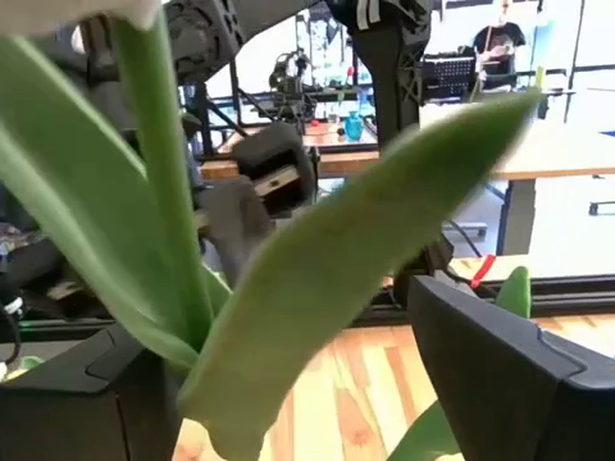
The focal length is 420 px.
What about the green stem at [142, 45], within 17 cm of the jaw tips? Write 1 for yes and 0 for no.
1
